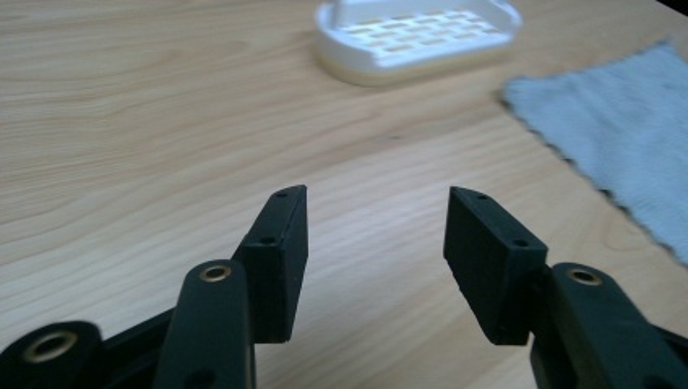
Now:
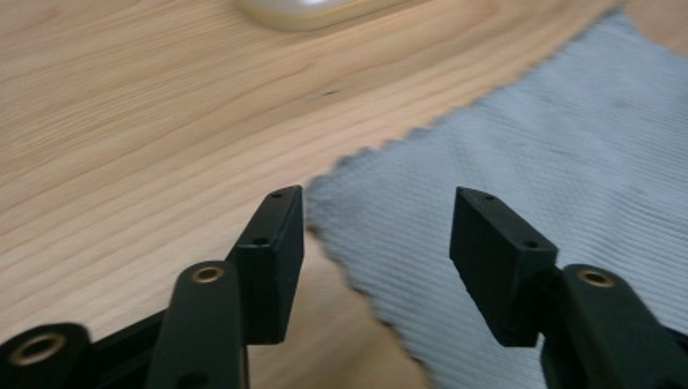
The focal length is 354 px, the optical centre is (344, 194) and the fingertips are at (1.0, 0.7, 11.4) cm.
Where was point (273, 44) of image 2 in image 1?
[348, 94]
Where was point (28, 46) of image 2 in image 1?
[158, 78]
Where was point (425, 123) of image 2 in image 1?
[470, 169]
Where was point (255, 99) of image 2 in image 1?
[335, 137]
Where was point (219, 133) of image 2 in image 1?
[308, 161]
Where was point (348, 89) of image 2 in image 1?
[409, 137]
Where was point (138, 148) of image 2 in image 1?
[244, 166]
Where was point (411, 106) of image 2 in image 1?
[458, 154]
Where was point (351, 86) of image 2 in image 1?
[412, 134]
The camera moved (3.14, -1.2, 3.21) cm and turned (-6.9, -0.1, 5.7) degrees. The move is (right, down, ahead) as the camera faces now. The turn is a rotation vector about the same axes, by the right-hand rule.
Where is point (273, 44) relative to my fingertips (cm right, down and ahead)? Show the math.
Match in image 1: (348, 94)
Lens distortion: small
With the camera's turn undone = (348, 94) rotated by (6.9, 0.1, -5.7) degrees = (336, 46)
Parallax in x = 336 - 273 = 63 px
Pixels from centre = 336 - 344 = -8 px
Depth = (focal length × move right - pixels from centre × move ahead) / parallax = (354 × 3.14 - (-8) × 3.21) / 63 = (1111.56 - (-25.68)) / 63 = 1137.24 / 63 = 18.1 cm
Right of the camera = (x - centre x) × depth / focal length = (273 - 344) × 18.1 / 354 = -3.6 cm
Down from the camera = (y - centre y) × depth / focal length = (44 - 194) × 18.1 / 354 = -7.7 cm
Offset = (right, down, depth) - fingertips = (-3.6, -7.7, 18.1) - (1.0, 0.7, 11.4) = (-4.6, -8.4, 6.7) cm
Would closing now pinch that exact spot? no
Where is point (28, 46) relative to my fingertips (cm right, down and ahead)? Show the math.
Match in image 1: (158, 78)
Lens distortion: small
With the camera's turn undone = (158, 78) rotated by (6.9, 0.1, -5.7) degrees = (137, 49)
Parallax in x = 137 - 28 = 109 px
Pixels from centre = 137 - 344 = -207 px
Depth = (focal length × move right - pixels from centre × move ahead) / parallax = (354 × 3.14 - (-207) × 3.21) / 109 = (1111.56 - (-664.47)) / 109 = 1776.03 / 109 = 16.3 cm
Right of the camera ≈ -14.7 cm
Down from the camera ≈ -6.9 cm
Offset = (right, down, depth) - fingertips = (-14.7, -6.9, 16.3) - (1.0, 0.7, 11.4) = (-15.7, -7.6, 4.9) cm
Would closing now pinch that exact spot? no
